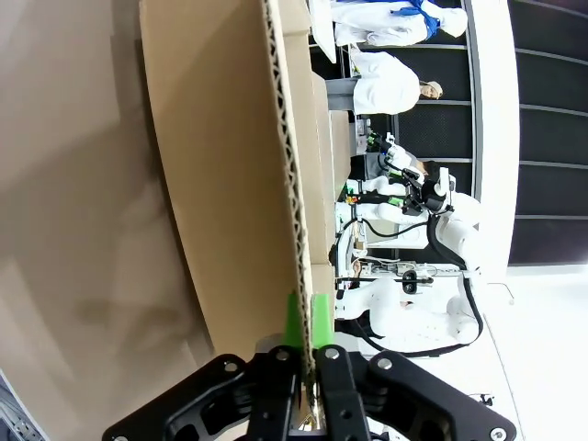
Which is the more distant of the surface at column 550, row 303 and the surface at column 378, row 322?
the surface at column 550, row 303

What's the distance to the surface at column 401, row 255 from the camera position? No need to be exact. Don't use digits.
five hundred fifty centimetres

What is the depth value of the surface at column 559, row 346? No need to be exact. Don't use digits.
three hundred three centimetres

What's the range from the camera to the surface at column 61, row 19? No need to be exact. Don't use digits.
fourteen centimetres

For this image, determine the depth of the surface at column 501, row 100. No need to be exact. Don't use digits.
three hundred ninety centimetres

